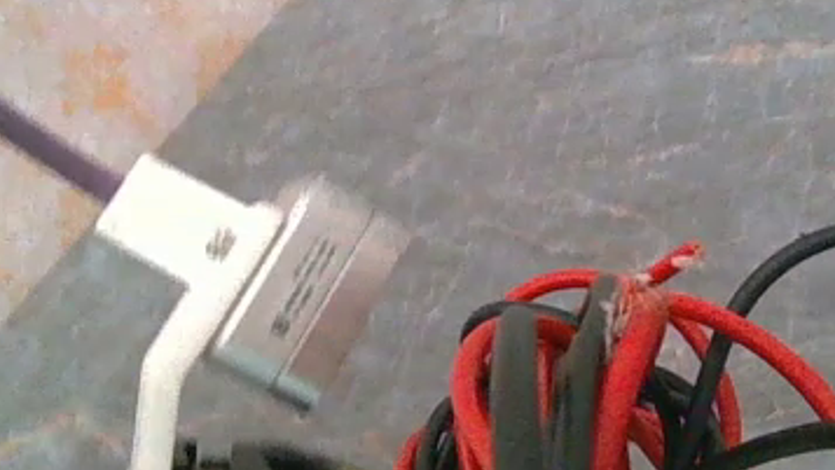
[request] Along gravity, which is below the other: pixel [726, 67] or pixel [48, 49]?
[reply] Pixel [726, 67].
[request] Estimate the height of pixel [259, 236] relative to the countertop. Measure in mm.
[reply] Around 145 mm.
